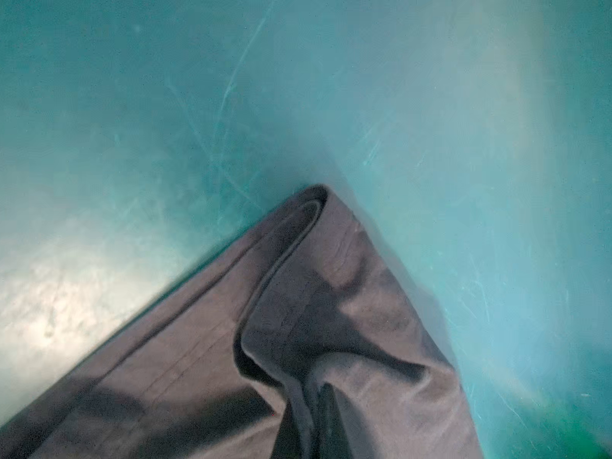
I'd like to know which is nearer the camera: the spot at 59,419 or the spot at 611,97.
The spot at 59,419 is the nearer one.
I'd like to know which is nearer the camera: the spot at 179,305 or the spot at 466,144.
The spot at 179,305 is the nearer one.
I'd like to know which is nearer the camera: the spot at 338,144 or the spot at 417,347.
The spot at 338,144 is the nearer one.
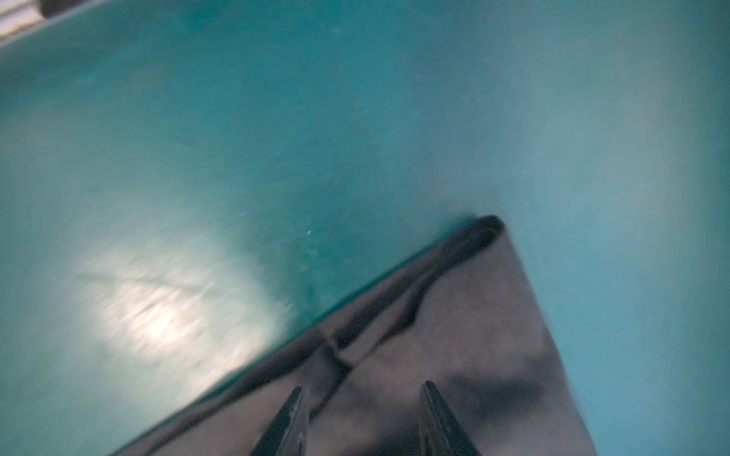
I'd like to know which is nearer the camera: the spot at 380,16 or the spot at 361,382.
The spot at 380,16 is the nearer one.
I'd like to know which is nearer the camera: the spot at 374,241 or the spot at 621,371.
The spot at 374,241 is the nearer one.
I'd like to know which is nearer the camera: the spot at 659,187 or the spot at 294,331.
The spot at 294,331 is the nearer one.
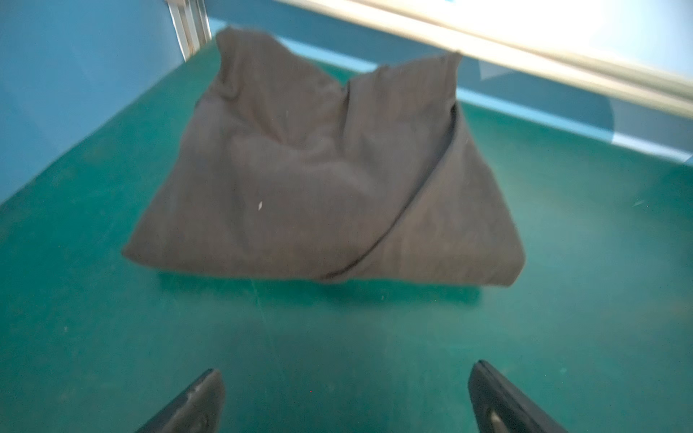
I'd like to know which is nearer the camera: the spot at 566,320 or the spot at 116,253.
The spot at 116,253 is the nearer one.
